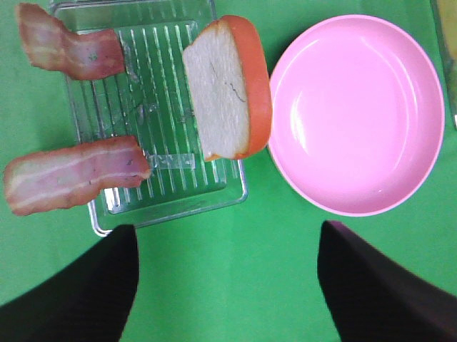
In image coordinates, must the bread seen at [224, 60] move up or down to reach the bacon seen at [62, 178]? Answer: Down
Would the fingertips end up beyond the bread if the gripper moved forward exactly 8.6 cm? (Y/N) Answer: N
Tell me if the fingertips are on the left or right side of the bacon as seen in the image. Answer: Right
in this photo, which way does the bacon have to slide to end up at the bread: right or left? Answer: Right
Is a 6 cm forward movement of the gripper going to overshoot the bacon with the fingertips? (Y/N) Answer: N
